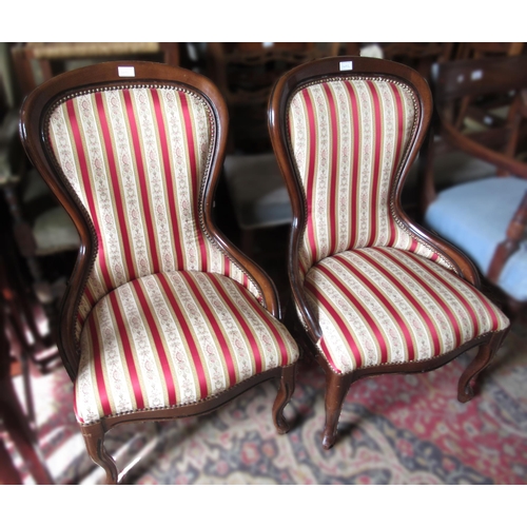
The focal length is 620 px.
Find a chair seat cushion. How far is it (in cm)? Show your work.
Pixel: (174, 345)
Edge pixels: (79, 368), (275, 319)
Apparent size = √((275 - 79)² + (368 - 319)²) = 202 px
Actual size ≈ 50.0 cm
Depth = focal length · actual size / apparent size = 620 · 50.0 / 202 = 153.5 cm
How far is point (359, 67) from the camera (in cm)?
165.5
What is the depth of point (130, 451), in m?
1.801
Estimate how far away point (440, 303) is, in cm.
165.0
